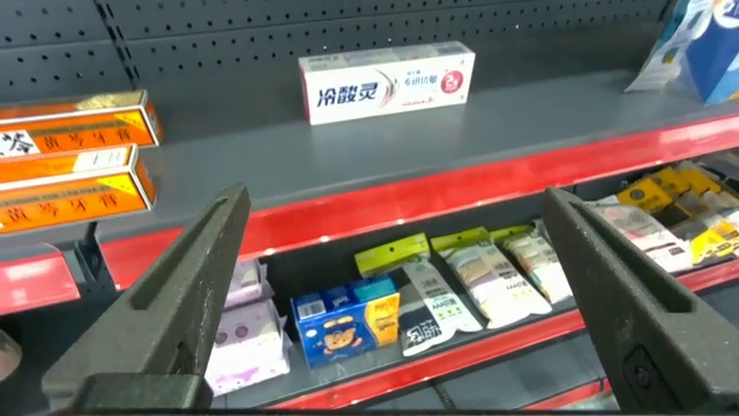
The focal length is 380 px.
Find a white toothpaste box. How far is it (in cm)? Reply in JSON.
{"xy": [363, 84], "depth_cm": 40.0}
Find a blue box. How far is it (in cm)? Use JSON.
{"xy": [348, 313], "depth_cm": 56.7}
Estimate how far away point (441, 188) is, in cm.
35.8
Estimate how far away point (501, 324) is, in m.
0.68
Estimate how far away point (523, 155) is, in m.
0.37
